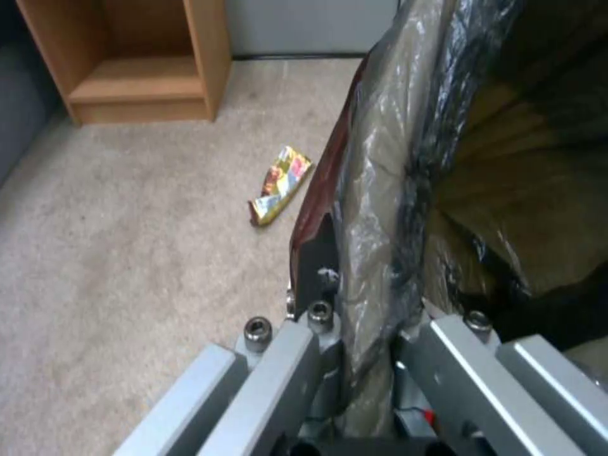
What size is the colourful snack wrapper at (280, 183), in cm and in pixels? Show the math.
Physical size ~ 18.2 cm
Edge pixels: (252, 224), (300, 154)
Apparent size = sqrt((300 - 252)**2 + (224 - 154)**2) = 85 px
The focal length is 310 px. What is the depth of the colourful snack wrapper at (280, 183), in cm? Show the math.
Depth = focal length * physical size / apparent size = 310 * 18.2 / 85 = 66.4 cm
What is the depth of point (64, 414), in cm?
44.1
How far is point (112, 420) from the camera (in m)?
0.43
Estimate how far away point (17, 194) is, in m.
0.71
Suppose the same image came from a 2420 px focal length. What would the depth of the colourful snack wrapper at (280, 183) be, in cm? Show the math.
Depth = focal length * physical size / apparent size = 2420 * 18.2 / 85 = 518.2 cm
